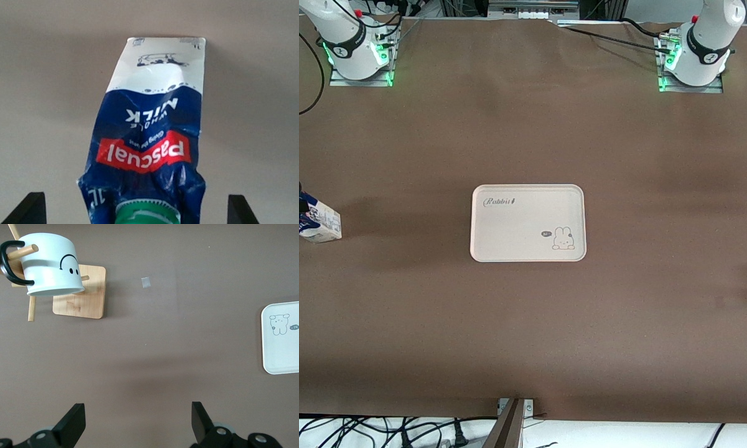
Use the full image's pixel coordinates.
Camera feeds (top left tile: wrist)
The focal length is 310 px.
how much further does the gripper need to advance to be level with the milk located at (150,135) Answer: I'd say 0.8cm.
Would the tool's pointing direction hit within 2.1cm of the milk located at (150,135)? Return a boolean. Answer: False
